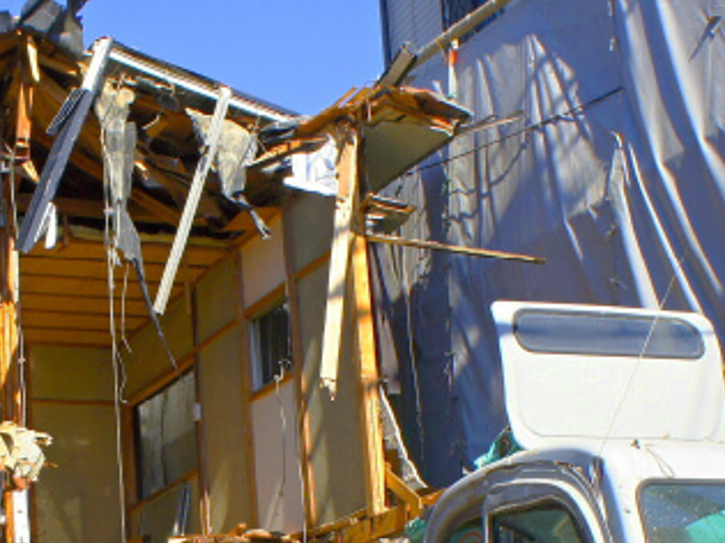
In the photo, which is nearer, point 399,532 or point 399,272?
point 399,532

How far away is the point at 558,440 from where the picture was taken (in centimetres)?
710

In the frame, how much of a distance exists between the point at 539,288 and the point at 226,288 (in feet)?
13.3

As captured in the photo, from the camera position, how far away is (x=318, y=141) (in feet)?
44.7

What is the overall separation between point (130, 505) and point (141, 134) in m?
6.42

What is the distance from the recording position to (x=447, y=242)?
1503cm

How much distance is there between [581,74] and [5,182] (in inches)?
217

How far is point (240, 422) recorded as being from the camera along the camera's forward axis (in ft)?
50.8

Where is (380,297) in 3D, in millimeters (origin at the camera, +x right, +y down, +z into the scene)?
(180, 260, 14451)

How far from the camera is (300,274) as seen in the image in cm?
1424

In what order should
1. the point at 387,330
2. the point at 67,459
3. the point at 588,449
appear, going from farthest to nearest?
the point at 67,459, the point at 387,330, the point at 588,449

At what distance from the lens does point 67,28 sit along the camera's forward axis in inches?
512

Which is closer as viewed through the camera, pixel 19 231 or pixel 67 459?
pixel 19 231

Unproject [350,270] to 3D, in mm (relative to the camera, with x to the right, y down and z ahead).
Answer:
(-104, -10, 13194)

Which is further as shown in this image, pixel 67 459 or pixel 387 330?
pixel 67 459

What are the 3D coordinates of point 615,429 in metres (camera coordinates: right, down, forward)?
(1.25, 0.78, 7.33)

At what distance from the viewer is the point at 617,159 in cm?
1251

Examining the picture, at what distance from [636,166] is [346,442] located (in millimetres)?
3515

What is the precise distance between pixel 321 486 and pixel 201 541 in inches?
48.6

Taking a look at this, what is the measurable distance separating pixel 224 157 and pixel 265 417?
9.19 feet

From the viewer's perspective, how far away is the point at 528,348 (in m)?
7.22

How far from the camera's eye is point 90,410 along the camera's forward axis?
19.9m

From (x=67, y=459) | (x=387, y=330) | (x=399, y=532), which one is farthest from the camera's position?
(x=67, y=459)
